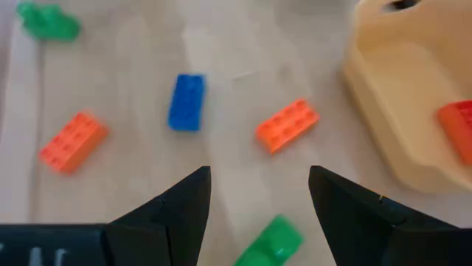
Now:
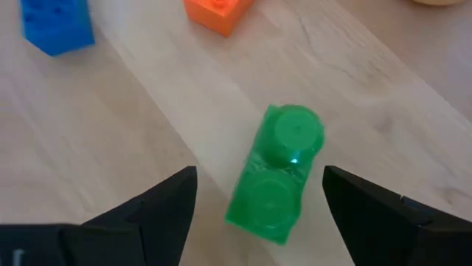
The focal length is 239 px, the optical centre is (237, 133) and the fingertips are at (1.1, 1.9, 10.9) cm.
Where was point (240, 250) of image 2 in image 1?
out of view
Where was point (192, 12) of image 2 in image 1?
[257, 139]
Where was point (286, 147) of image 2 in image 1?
[276, 244]
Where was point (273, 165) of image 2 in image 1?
[264, 252]
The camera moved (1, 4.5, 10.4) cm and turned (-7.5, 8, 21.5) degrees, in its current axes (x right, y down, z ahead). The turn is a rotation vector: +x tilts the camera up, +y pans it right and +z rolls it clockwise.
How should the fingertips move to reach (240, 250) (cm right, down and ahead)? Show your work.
In image 1: out of view, so can't triangulate
Depth ~ 12.3 cm
Right of the camera = (x - centre x) * depth / focal length = (240 - 237) * 12.3 / 239 = 0.2 cm
Down from the camera = (y - centre y) * depth / focal length = (250 - 133) * 12.3 / 239 = 6.0 cm
Offset = (right, down, depth) - fingertips = (0.2, 6.0, 12.3) - (1.1, 1.9, 10.9) = (-0.9, 4.1, 1.4) cm
If I closed now, would that point be between the fingertips? no
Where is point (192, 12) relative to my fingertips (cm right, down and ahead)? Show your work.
In image 1: (257, 139)
Lens distortion: small
Corrected for the turn = (257, 139) rotated by (7.5, -8, -21.5) degrees = (219, 107)
Disparity in y = 107 - 12 = 95 px
Pixels from centre = 107 - 133 = -26 px
Depth = (focal length * move down - pixels from centre * move ahead) / disparity = (239 * 4.5 - (-26) * 10.4) / 95 = (1075.5 - (-270.4)) / 95 = 1345.9 / 95 = 14.2 cm
Right of the camera = (x - centre x) * depth / focal length = (192 - 237) * 14.2 / 239 = -2.7 cm
Down from the camera = (y - centre y) * depth / focal length = (12 - 133) * 14.2 / 239 = -7.2 cm
Offset = (right, down, depth) - fingertips = (-2.7, -7.2, 14.2) - (1.1, 1.9, 10.9) = (-3.8, -9.1, 3.3) cm
If I closed now, would that point be between the fingertips? no
